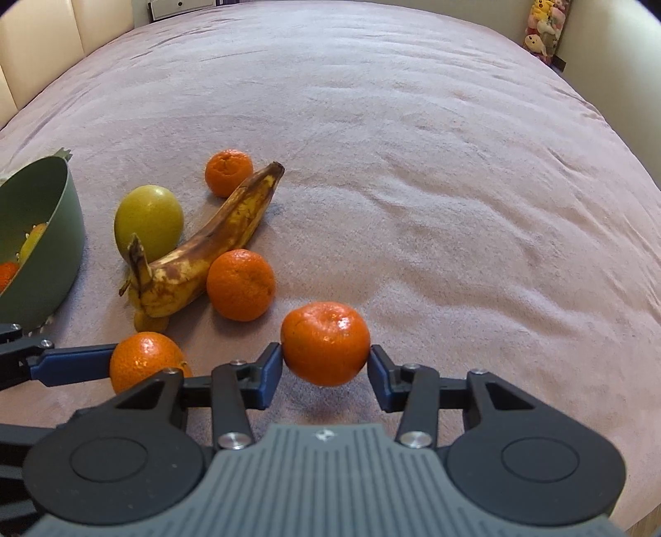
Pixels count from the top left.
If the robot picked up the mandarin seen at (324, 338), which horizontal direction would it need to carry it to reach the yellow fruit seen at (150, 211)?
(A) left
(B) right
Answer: A
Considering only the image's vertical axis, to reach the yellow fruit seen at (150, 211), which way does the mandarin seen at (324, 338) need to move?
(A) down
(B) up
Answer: B
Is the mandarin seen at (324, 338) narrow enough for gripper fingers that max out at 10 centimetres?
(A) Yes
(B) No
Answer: A
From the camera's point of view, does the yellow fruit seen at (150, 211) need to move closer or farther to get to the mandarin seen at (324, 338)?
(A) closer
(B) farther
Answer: A
